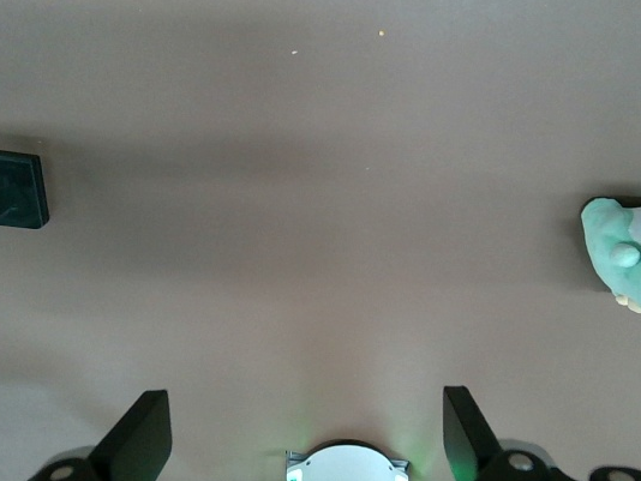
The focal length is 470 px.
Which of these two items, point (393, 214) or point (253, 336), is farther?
point (253, 336)

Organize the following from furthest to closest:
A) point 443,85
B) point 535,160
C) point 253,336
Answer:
point 253,336 → point 535,160 → point 443,85

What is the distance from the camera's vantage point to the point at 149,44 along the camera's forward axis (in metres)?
0.438

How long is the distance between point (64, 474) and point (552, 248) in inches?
20.92

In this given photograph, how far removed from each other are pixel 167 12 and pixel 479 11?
0.937ft

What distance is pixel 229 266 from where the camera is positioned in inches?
21.87

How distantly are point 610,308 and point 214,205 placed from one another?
0.494m

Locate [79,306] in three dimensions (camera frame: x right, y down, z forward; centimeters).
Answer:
(-30.2, 8.3, 59.4)

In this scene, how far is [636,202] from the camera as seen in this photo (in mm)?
491

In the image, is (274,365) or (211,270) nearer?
(211,270)

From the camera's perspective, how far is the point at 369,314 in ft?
1.906

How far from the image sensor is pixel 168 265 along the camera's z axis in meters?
0.558

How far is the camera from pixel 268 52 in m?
0.436

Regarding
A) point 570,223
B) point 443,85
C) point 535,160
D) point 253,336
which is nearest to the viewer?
point 443,85

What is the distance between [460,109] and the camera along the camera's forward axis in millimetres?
454

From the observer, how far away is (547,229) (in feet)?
1.682

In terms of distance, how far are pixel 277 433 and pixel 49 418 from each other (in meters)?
0.334

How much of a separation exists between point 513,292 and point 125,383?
0.531 m

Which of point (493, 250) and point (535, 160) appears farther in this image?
point (493, 250)

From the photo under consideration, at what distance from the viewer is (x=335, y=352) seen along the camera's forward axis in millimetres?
613

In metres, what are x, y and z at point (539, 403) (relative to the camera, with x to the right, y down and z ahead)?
(0.309, 0.230, 0.646)

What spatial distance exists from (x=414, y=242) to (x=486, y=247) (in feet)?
0.274

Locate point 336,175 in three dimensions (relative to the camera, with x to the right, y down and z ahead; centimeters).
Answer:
(1.8, -6.9, 49.4)
